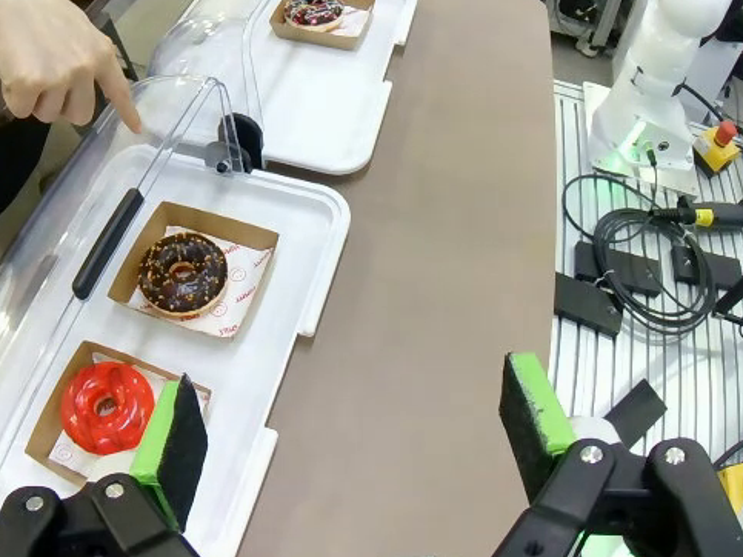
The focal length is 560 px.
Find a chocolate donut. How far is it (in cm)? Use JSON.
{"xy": [183, 268], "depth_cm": 55.9}
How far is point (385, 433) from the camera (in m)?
0.490
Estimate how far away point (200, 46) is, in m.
0.533
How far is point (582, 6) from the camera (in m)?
2.191
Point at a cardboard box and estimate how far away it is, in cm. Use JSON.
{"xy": [360, 0], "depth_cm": 87.0}
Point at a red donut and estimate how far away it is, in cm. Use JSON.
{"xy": [108, 400], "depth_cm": 47.9}
